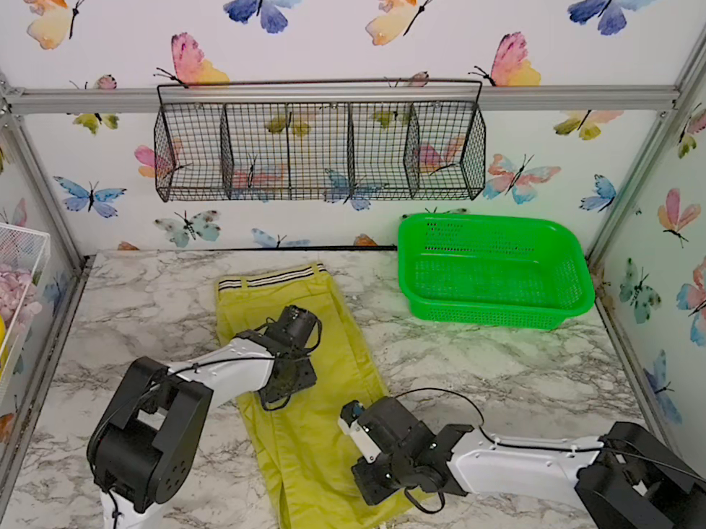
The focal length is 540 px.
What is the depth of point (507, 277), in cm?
120.0
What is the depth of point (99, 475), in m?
0.558
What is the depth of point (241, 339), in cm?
74.2
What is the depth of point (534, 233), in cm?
116.8
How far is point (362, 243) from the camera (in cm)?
128.0
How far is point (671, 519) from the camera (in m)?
0.475
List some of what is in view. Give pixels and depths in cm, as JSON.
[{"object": "pink item in basket", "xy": [13, 292], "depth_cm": 70.0}]
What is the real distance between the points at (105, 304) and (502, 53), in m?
0.910
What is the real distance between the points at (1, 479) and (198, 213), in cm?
63.9
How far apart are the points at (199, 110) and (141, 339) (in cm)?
45.8
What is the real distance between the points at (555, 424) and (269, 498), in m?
0.527
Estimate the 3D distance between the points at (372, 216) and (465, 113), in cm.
31.9
